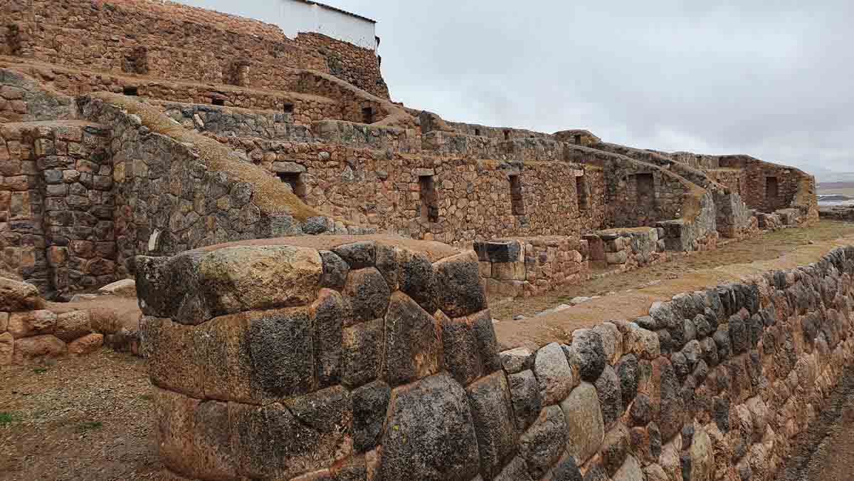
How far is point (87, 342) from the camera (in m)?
4.902
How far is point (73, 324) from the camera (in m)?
4.867
